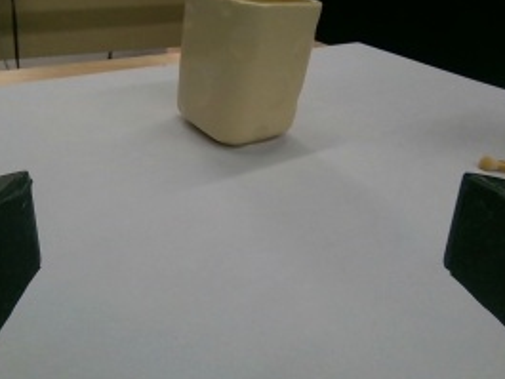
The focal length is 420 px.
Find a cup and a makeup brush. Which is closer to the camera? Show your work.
Cup: pixel (250, 21), depth: about 27.7 cm
Makeup brush: pixel (488, 164), depth: about 35.2 cm
Comparison: 27.7 < 35.2
Answer: cup
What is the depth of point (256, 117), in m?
0.323
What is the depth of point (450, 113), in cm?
46.1
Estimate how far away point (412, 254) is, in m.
0.249
